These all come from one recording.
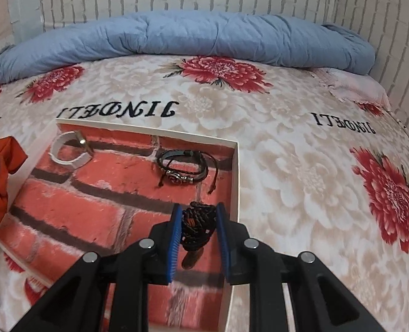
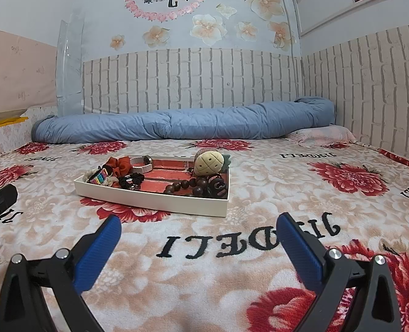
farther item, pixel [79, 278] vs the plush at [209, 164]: The plush at [209, 164]
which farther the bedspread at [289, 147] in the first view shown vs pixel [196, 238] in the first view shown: The bedspread at [289, 147] in the first view shown
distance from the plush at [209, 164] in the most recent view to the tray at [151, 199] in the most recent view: 4.9 in
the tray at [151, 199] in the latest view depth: 12.7 in
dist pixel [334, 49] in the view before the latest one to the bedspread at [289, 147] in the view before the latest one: 22.9 in
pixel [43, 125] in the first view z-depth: 11.6 in
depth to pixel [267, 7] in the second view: 43.6 in
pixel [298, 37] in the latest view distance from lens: 47.3 in
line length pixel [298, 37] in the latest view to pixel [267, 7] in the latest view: 14.7 in
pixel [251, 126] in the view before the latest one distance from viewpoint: 12.7 in
